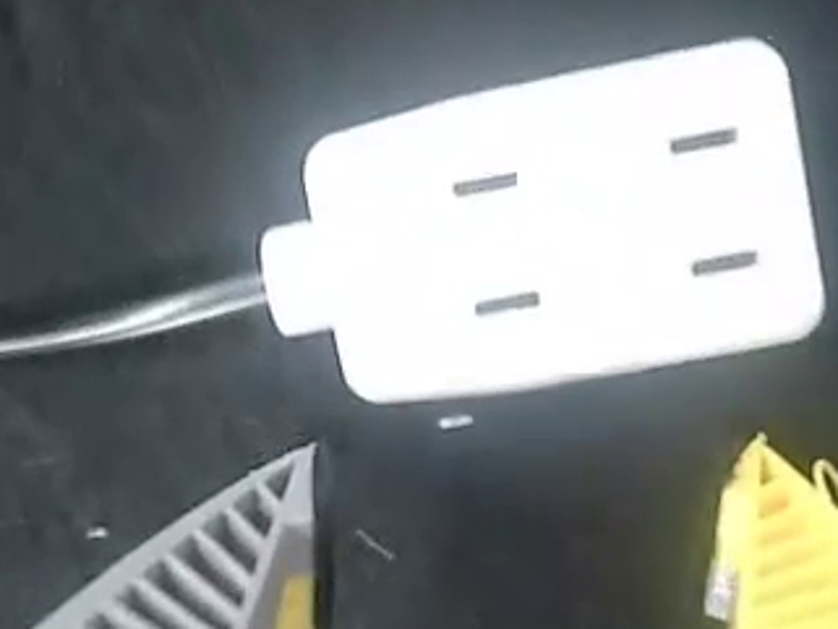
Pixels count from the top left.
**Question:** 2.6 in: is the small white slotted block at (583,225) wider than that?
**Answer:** No

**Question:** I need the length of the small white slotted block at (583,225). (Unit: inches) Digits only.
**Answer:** 2.2

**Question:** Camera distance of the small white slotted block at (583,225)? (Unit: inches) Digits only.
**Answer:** 4.7

